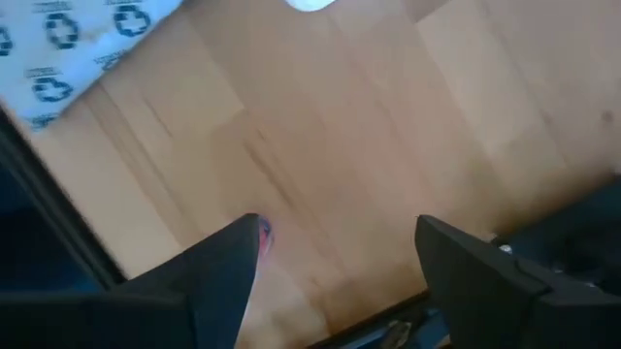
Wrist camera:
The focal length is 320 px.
**how far the surface at (122,152) from the surface at (22,139)
[a] 10cm
[b] 5cm**
[a]

**What is the distance between the camera and the surface at (122,90)?
[a] 26cm
[b] 15cm
[c] 44cm**
[a]

**Please give distance of the surface at (524,270) from the surface at (122,90).
[a] 30cm
[b] 6cm
[c] 3cm
[d] 14cm**
[a]

**If you stretched a string from the surface at (147,294) straight to the surface at (534,65), how long would it be?
[a] 27cm
[b] 9cm
[c] 47cm
[d] 16cm**
[a]

**Give the depth of the surface at (173,178) relative to the camera.
[a] 13cm
[b] 27cm
[c] 6cm
[d] 3cm**
[b]

**Identify whichever of the surface at (524,270) and the surface at (122,152) lies farther from the camera.
[a] the surface at (524,270)
[b] the surface at (122,152)**
[b]

**how far past the surface at (147,294) is the surface at (22,139), depth-wise
[a] 12cm
[b] 23cm**
[b]

